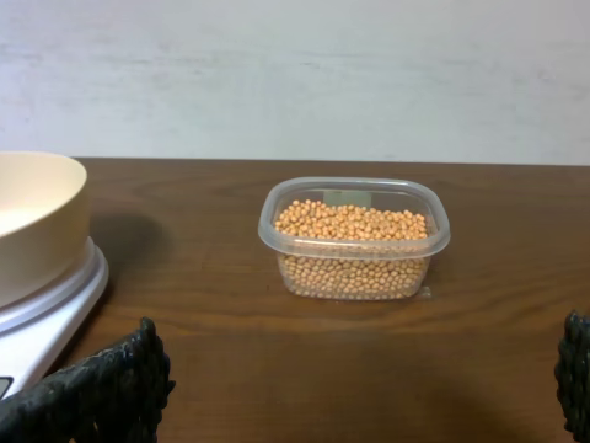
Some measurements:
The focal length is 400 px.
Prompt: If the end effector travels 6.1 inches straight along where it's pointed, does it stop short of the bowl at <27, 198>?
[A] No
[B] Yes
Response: [B] Yes

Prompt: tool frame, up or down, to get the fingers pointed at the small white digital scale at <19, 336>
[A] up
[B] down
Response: [B] down

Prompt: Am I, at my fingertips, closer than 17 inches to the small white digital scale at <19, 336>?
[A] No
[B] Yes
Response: [B] Yes

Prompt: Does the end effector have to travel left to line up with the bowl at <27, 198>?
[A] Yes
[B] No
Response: [A] Yes

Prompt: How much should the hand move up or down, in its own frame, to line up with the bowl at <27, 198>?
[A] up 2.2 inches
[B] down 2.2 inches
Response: [B] down 2.2 inches

